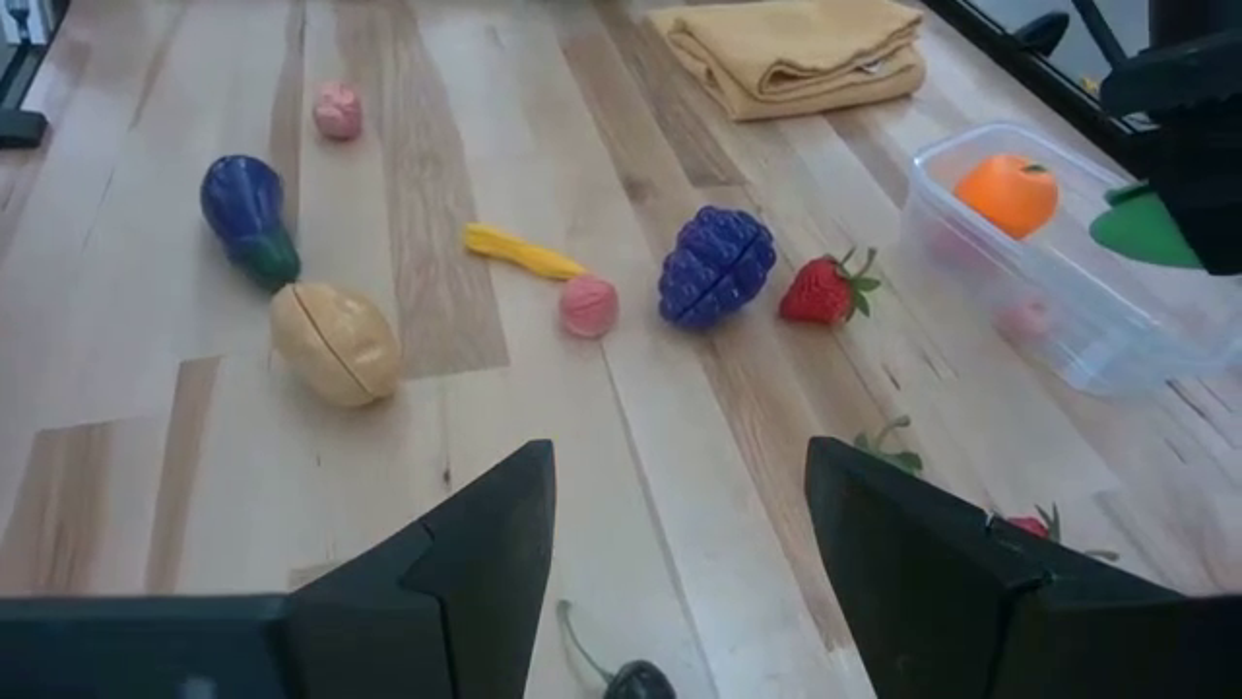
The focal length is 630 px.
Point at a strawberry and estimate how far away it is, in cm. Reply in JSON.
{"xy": [825, 298], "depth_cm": 31.4}
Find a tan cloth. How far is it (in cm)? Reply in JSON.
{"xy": [790, 57], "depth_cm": 43.7}
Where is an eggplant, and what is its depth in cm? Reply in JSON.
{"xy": [239, 193], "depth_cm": 28.8}
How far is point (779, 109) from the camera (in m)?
0.444
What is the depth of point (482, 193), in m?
0.357
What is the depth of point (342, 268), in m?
0.307
